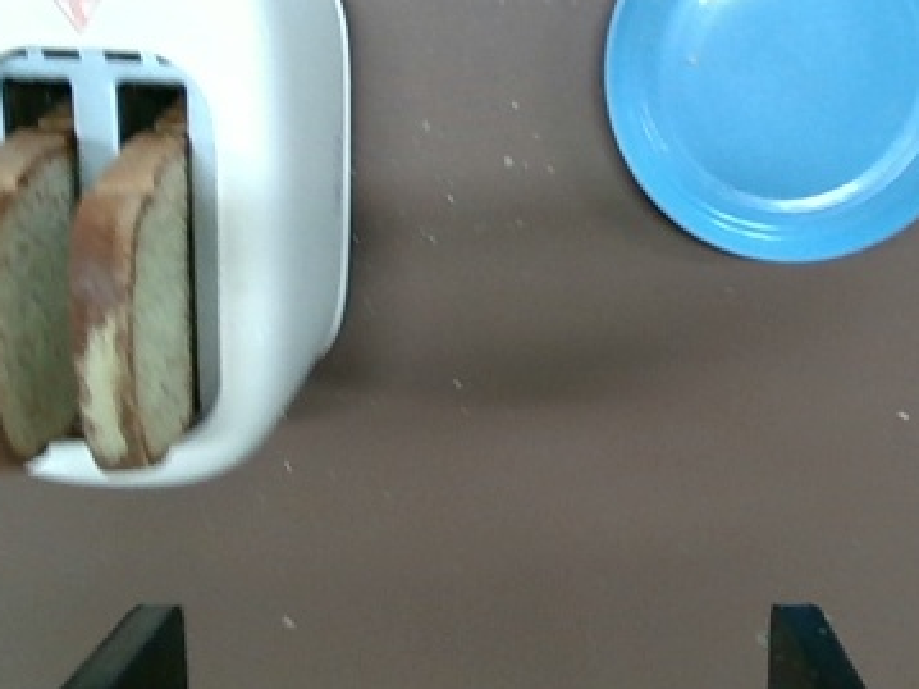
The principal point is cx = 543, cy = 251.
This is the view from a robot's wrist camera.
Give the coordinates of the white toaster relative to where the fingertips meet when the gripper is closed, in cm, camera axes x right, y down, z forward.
(-9.1, -7.6, 21.4)

